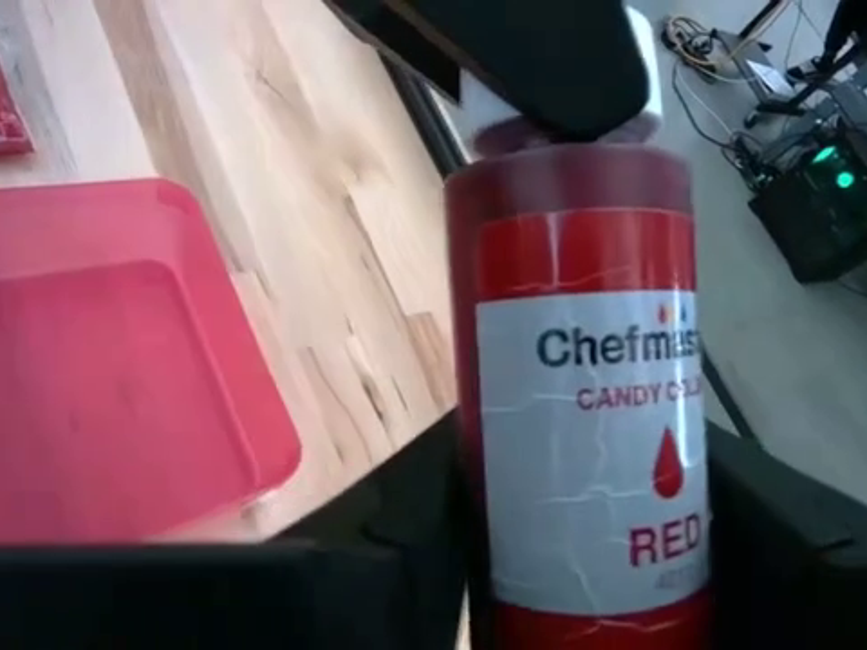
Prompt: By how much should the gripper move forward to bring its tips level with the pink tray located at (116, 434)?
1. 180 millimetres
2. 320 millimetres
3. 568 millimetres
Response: 1.

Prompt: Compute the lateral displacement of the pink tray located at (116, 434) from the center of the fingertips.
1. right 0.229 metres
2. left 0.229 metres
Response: 2.

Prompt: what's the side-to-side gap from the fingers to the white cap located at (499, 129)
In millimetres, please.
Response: left 13 millimetres

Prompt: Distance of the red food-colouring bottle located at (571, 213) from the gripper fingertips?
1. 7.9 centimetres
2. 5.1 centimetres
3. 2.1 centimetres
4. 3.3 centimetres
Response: 2.

